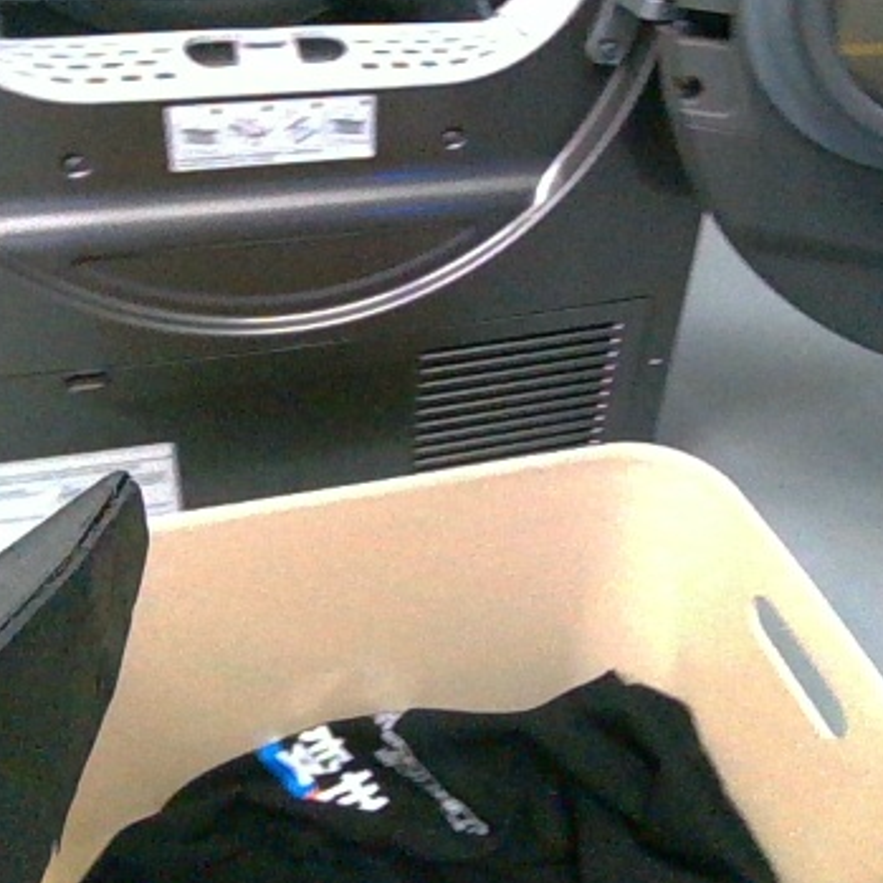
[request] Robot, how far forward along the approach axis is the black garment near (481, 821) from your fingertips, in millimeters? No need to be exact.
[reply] 205
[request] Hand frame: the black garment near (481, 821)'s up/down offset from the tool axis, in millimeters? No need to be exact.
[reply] 355 down
